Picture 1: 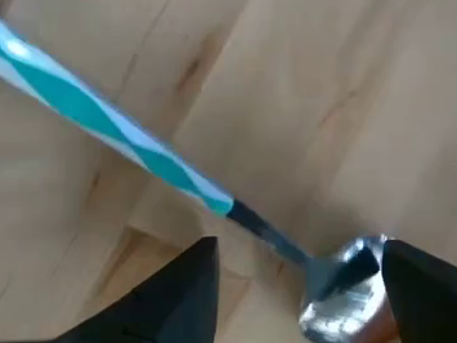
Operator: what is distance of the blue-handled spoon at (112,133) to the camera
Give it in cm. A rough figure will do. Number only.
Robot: 10
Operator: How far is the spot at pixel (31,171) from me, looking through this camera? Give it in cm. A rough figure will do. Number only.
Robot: 10
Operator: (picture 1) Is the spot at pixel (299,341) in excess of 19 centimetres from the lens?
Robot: Nope
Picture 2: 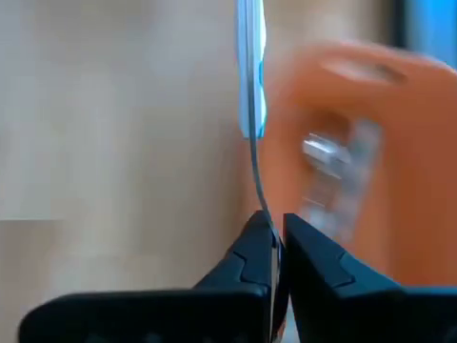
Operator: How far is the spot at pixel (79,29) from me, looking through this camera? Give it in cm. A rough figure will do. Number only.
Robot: 20
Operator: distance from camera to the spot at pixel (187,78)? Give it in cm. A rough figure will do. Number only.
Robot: 21
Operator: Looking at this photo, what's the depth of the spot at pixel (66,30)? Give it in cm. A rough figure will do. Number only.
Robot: 19
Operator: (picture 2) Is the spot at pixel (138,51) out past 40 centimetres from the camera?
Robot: Nope
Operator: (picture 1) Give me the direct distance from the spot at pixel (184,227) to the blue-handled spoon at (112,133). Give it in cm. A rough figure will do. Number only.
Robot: 3
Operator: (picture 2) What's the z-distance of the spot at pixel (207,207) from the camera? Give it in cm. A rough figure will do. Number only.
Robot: 21
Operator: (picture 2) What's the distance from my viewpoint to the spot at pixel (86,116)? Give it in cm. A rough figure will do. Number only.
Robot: 19
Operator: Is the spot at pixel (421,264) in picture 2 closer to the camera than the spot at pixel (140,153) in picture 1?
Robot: Nope
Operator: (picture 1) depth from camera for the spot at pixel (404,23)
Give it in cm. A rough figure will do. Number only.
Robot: 11
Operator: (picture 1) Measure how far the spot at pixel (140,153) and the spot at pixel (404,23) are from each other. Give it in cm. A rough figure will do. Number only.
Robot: 8
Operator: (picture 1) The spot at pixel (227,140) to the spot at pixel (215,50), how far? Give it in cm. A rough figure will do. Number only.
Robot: 2
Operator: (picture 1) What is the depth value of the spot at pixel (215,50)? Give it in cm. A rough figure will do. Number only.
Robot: 10
